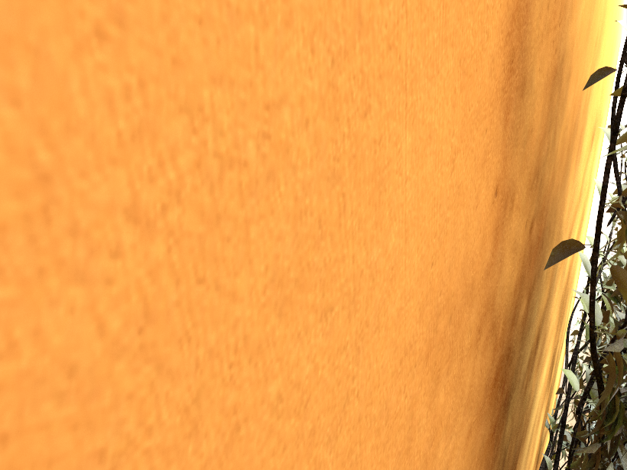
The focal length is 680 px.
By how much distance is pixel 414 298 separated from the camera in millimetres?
507

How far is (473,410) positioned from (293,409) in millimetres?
592

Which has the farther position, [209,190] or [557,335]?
[557,335]

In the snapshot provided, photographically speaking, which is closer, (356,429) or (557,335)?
(356,429)

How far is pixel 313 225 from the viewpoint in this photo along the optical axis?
32 centimetres

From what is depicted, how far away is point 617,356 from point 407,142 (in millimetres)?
651

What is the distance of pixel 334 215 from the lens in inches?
13.4

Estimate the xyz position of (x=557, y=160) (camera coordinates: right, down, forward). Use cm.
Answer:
(48, -15, 131)

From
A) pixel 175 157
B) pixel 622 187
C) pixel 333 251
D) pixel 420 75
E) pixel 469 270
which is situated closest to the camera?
pixel 175 157

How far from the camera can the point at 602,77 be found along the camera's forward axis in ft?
3.80

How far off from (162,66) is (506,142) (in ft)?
2.03

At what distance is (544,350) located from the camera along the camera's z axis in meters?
1.85

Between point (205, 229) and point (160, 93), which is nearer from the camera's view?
point (160, 93)

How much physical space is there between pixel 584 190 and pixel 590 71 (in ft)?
2.48

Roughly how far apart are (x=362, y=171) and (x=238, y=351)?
13cm

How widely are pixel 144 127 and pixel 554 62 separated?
961mm

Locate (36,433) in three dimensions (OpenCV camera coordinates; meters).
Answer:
(-0.07, 0.05, 0.18)

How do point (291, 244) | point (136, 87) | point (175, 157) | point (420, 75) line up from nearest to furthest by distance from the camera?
point (136, 87) → point (175, 157) → point (291, 244) → point (420, 75)

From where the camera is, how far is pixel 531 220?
3.60 ft

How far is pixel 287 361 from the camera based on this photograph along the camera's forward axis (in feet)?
1.04

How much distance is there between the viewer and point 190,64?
21cm

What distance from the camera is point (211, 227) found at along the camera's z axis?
0.79ft

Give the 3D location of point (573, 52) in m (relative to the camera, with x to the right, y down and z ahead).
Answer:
(0.49, -0.34, 1.25)
